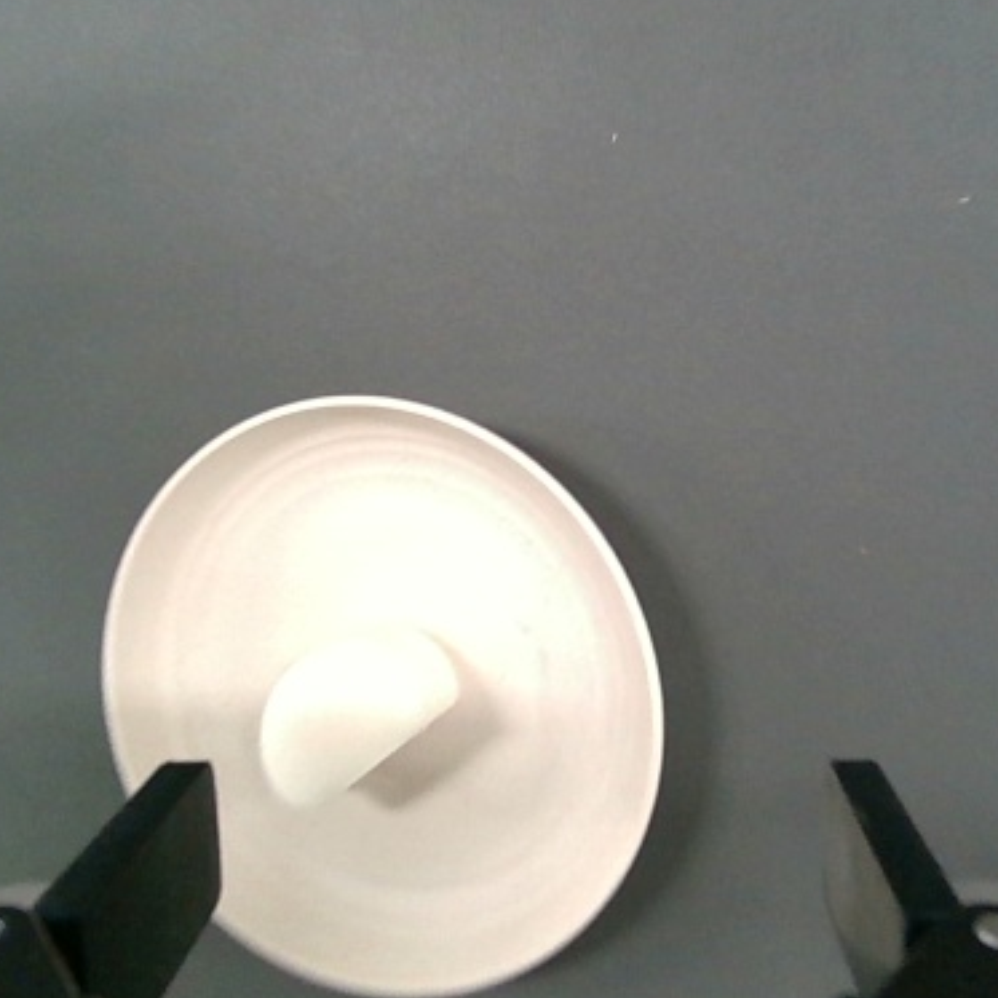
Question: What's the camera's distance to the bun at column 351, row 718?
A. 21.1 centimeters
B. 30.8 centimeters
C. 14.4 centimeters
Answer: B

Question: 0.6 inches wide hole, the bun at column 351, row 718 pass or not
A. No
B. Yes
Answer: A

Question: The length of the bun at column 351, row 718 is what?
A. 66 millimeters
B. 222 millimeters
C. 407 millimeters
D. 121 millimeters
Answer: A

